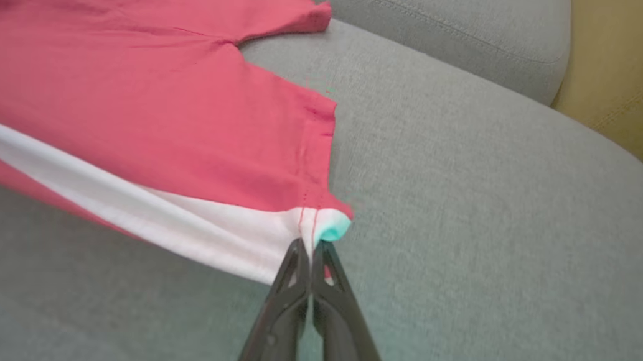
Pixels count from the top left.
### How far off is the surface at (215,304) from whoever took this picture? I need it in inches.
5.7 inches.

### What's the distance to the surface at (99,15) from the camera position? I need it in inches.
8.9 inches.

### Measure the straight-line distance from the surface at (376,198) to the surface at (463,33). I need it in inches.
12.1 inches.

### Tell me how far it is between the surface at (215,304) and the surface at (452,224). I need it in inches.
5.9 inches.

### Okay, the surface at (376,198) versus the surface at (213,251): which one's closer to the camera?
The surface at (213,251).

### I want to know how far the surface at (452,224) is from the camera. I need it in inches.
7.8 inches.

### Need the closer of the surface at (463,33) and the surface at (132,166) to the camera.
The surface at (132,166).

